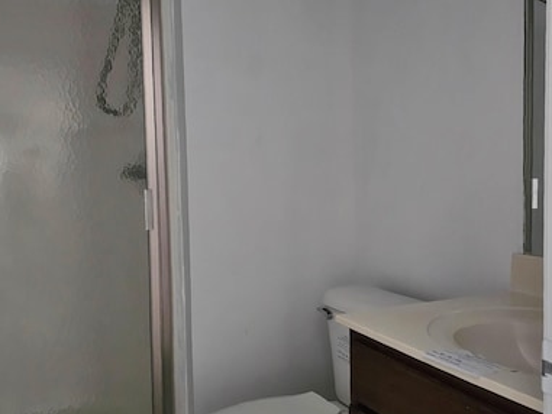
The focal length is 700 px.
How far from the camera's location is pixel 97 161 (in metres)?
2.41

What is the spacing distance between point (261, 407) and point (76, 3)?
1432mm

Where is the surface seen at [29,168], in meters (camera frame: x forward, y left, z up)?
(2.36, 0.80, 0.13)

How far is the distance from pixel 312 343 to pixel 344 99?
3.04 feet

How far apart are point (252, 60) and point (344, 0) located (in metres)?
0.43

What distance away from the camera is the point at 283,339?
8.51 feet

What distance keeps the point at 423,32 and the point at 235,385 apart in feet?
4.51

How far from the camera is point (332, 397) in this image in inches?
106

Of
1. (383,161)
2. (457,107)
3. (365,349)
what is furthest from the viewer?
(383,161)

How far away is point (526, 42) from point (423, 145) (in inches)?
20.7

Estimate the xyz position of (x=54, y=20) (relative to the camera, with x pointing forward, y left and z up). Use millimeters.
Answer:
(2334, 719, 607)

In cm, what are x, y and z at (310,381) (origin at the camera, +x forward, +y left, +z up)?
(265, -13, -66)

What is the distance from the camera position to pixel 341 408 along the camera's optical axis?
2.17m

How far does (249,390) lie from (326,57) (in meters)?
1.24

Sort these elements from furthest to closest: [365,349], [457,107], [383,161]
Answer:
[383,161], [457,107], [365,349]

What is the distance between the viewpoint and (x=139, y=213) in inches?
96.1

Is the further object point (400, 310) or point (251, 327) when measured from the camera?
point (251, 327)

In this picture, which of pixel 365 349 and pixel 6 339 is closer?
pixel 365 349

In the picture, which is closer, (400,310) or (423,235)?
(400,310)

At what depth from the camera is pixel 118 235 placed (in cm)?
246

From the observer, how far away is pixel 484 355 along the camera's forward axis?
5.05 ft

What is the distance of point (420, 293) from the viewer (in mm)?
2278

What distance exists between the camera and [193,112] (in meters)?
2.39
